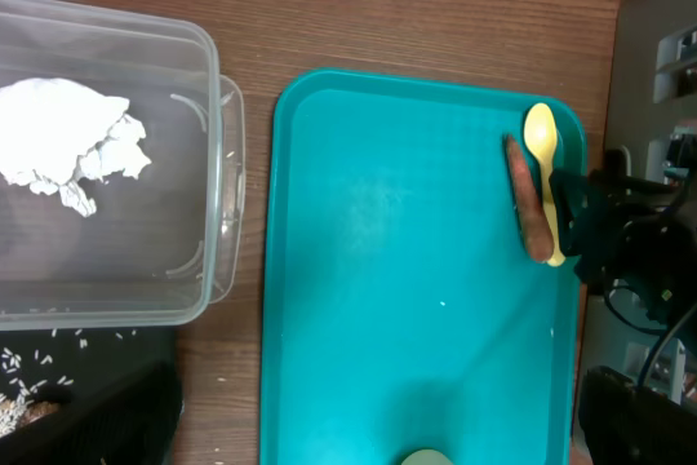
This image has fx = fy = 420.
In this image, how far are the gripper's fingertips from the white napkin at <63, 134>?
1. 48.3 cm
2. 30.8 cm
2
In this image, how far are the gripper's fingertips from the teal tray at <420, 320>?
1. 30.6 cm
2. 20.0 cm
1
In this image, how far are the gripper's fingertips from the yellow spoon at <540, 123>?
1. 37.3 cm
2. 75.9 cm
1
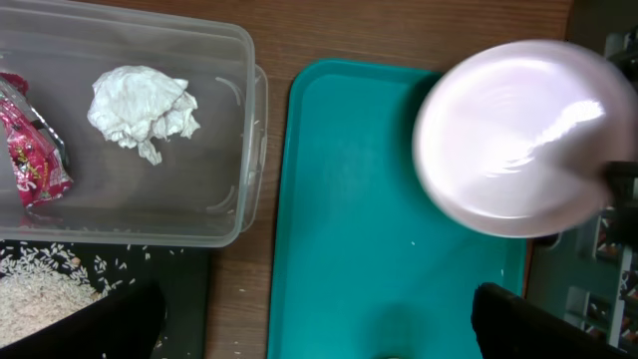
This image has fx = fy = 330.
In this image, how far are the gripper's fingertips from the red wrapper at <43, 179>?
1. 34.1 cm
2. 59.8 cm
1
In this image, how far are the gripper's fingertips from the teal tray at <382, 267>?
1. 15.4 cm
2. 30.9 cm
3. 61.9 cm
2
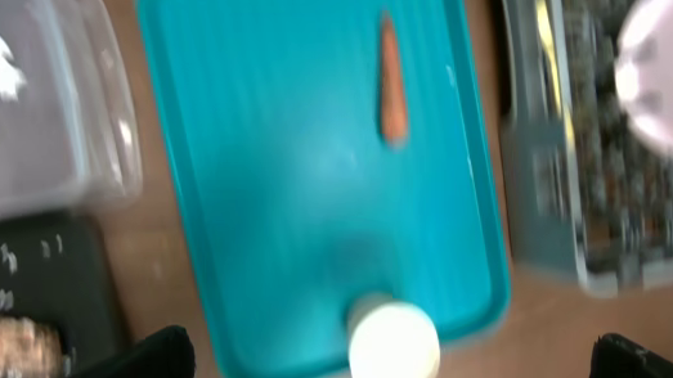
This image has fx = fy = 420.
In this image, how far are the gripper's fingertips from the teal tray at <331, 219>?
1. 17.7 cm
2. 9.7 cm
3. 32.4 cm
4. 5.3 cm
3
